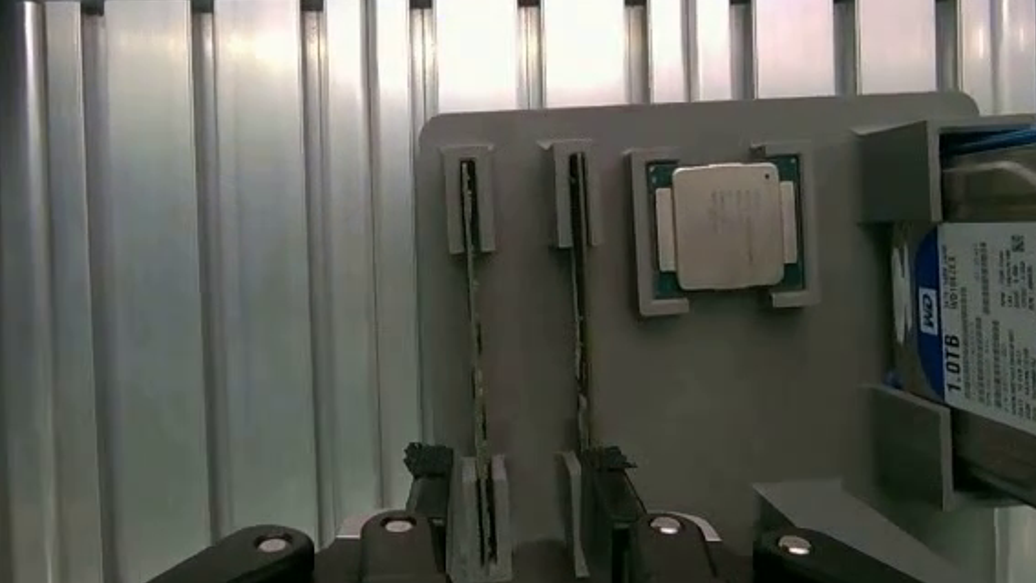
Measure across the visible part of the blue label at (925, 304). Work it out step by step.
Physical size ≈ 4.8 cm
Opposite edges: (924, 240), (928, 383)
Apparent size = √((928 - 924)² + (383 - 240)²) = 143 px
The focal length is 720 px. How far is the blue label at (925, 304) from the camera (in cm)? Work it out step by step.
Distance from the camera = focal length · physical size / apparent size = 720 · 4.8 / 143 = 24.2 cm
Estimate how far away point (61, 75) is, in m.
0.259
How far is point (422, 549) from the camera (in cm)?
9.9
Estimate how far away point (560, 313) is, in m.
0.259
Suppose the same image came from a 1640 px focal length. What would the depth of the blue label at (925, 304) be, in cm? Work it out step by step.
Distance from the camera = focal length · physical size / apparent size = 1640 · 4.8 / 143 = 55.0 cm
